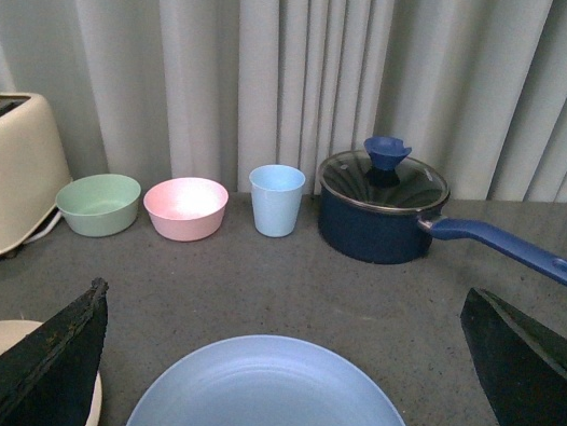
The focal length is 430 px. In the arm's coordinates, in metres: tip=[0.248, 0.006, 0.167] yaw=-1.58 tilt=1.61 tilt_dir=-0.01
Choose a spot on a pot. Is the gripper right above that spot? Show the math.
Pot: at (383, 198)
Going straight down, the gripper lands: below the image
Offset right in the image: about 0.151 m
Offset up in the image: about 0.384 m
Image right, in the arm's axes = (cos(yaw), sin(yaw)) = (cos(-1.58), sin(-1.58)) = (-0.009, -1.000)
Image up, in the arm's axes = (-sin(yaw), cos(yaw)) = (1.000, -0.009)
Move = offset right * image right + offset up * image up = 0.151 * (-0.009, -1.000) + 0.384 * (1.000, -0.009) = (0.383, -0.154) m
Goal = tip + move = (0.248, 0.006) + (0.383, -0.154) = (0.631, -0.148) m
Length of the move = sqrt(0.383^2 + (-0.154)^2) = 0.413 m
Lined up (within 0.02 m)? 0.413 >= 0.02, so no
